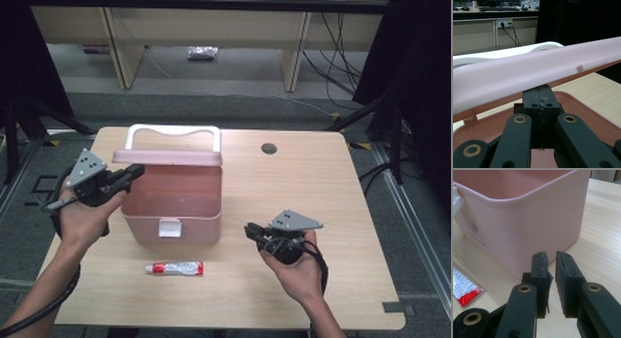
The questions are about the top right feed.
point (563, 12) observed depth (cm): 130
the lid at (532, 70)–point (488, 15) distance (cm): 105
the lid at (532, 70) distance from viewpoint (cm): 10
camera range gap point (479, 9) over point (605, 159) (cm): 139
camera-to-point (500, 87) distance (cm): 9
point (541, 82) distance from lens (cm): 10
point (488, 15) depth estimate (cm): 99
